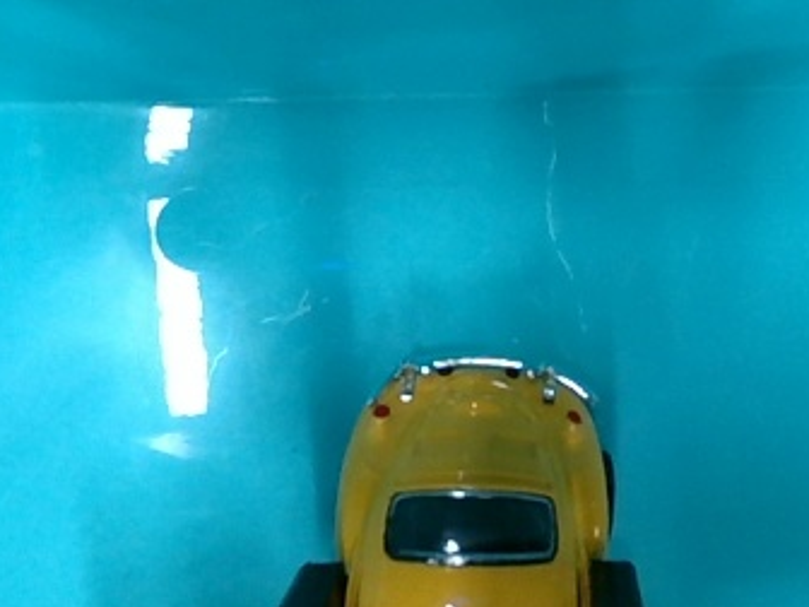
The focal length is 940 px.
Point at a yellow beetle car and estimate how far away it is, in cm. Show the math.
Pixel: (475, 485)
Endpoints: (347, 593), (587, 595)
Size in the image = √((587 - 347)² + (595 - 593)²) = 240 px
Real size ≈ 3.6 cm
Distance = focal length · real size / size in the image = 940 · 3.6 / 240 = 14.1 cm
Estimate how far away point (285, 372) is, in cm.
16.9
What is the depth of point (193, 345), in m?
0.167
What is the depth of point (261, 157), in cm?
16.6
